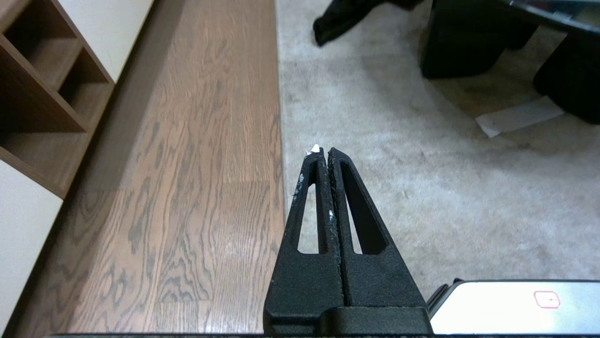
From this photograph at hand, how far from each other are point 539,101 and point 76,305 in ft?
4.392

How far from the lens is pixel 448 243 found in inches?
28.10

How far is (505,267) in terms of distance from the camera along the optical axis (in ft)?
2.241

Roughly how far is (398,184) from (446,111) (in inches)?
12.06

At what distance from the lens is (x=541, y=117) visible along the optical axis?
903 mm

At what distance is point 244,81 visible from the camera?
1006mm

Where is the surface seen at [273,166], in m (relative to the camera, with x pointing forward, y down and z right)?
(0.836, -0.017, -0.074)

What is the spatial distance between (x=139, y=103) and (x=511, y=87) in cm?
116.5

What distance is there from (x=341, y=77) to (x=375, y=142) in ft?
0.898

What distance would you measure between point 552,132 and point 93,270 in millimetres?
1249

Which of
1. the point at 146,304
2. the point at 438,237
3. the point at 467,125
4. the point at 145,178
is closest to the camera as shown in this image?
the point at 146,304

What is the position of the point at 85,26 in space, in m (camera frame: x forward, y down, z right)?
(0.742, -0.350, -0.518)

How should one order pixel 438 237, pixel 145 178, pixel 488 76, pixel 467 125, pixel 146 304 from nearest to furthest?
pixel 146 304
pixel 438 237
pixel 145 178
pixel 467 125
pixel 488 76

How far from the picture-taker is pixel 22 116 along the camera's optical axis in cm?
70.3

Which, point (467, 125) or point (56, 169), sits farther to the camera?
point (467, 125)

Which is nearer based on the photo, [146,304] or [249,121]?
[146,304]

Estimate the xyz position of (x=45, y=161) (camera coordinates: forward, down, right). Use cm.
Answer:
(70.2, -2.5, -58.2)

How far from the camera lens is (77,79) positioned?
0.825 meters

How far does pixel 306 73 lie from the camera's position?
3.329 feet

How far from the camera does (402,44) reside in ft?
3.548

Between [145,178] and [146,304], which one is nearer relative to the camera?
[146,304]

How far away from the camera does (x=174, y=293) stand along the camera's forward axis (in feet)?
2.201

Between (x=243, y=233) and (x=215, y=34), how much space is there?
780 mm
